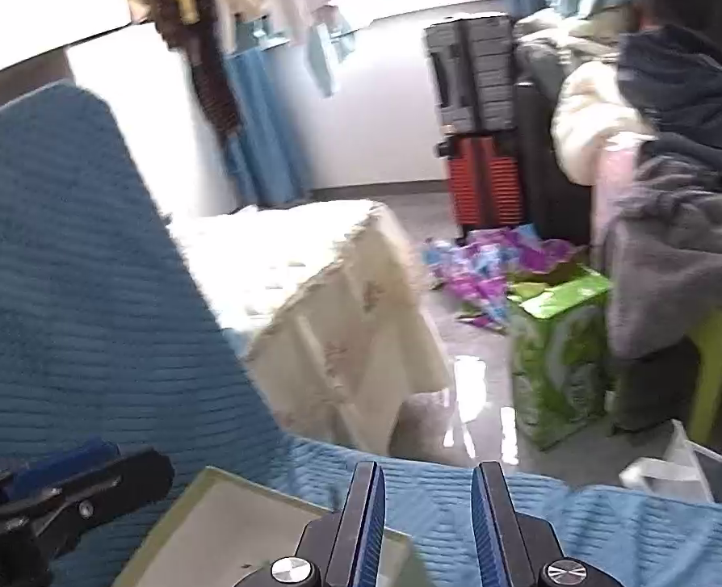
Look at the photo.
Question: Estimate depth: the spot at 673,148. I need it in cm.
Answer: 73.5

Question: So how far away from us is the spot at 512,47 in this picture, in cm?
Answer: 141.0

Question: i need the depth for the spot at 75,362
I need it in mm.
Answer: 397

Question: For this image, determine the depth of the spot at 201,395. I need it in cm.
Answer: 51.8

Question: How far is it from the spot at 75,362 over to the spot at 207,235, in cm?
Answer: 62.7

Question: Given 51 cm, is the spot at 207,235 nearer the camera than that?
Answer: no

